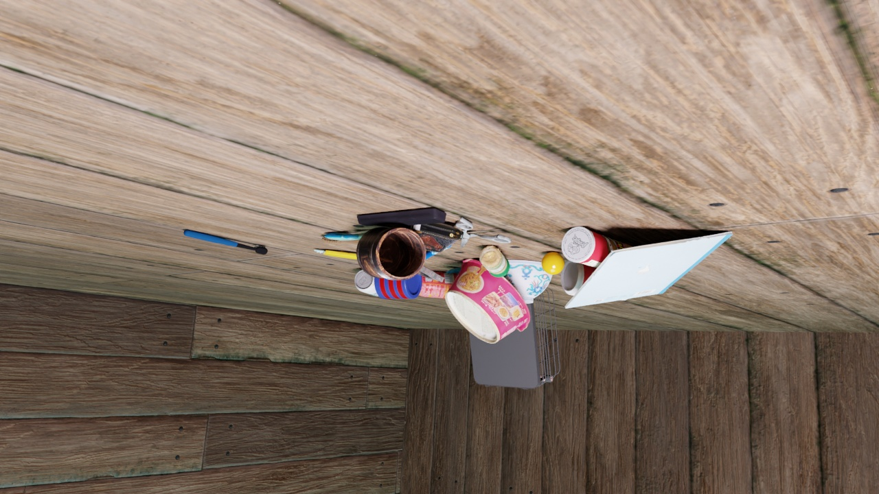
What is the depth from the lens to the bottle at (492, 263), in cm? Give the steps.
Opposite edges: (482, 248), (507, 274)
Physical size across the view ≈ 6.3 cm
Apparent size = √((507 − 482)² + (274 − 248)²) = 36 px
Focal length ≈ 630 px
Depth = focal length × physical size / apparent size = 630 × 6.3 / 36 = 110.2 cm
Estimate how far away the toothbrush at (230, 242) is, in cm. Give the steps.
Opposite edges: (183, 231), (268, 251)
Physical size across the view ≈ 16.0 cm
Apparent size = √((268 − 183)² + (251 − 231)²) = 87 px
Depth = focal length × physical size / apparent size = 630 × 16.0 / 87 = 115.9 cm
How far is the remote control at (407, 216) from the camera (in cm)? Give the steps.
Opposite edges: (358, 222), (446, 214)
Physical size across the view ≈ 12.4 cm
Apparent size = √((446 − 358)² + (222 − 214)²) = 88 px
Depth = focal length × physical size / apparent size = 630 × 12.4 / 88 = 88.8 cm
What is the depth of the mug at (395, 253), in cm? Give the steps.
Opposite edges: (356, 253), (425, 253)
Physical size across the view ≈ 10.4 cm
Apparent size = 425 − 356 = 69 px
Depth = focal length × physical size / apparent size = 630 × 10.4 / 69 = 95.0 cm
